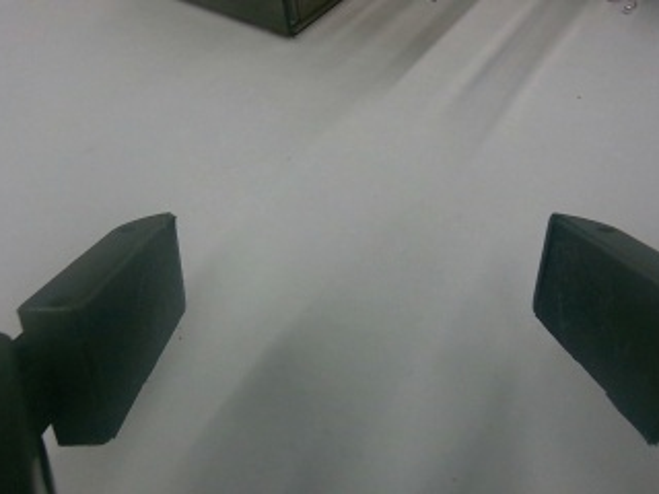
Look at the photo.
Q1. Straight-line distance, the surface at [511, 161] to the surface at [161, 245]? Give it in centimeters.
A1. Approx. 11.6 cm.

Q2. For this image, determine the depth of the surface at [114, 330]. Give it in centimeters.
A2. Approx. 7.3 cm.

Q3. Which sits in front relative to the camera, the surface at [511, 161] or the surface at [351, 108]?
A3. The surface at [511, 161].

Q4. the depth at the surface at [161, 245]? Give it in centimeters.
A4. Approx. 9.0 cm.

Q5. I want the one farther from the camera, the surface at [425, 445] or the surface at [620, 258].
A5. The surface at [425, 445].

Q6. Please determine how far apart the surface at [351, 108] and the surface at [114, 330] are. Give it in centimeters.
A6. Approx. 12.9 cm.

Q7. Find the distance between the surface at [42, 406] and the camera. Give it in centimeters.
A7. Approx. 6.4 cm.

